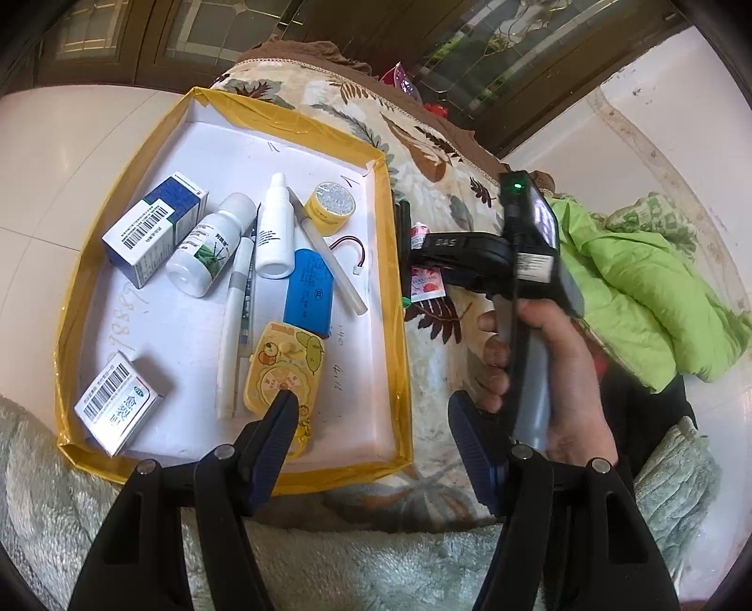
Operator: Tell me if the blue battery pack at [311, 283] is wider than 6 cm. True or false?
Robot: false
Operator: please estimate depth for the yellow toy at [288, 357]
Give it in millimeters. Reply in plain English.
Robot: In camera coordinates, the yellow toy at [288, 357] has a depth of 173 mm.
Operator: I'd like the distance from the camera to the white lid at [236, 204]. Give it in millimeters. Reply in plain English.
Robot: From the viewpoint of this photo, the white lid at [236, 204] is 175 mm away.
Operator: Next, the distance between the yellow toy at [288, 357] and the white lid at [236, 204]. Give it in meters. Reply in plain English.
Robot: The 3D distance between the yellow toy at [288, 357] and the white lid at [236, 204] comes to 0.112 m.
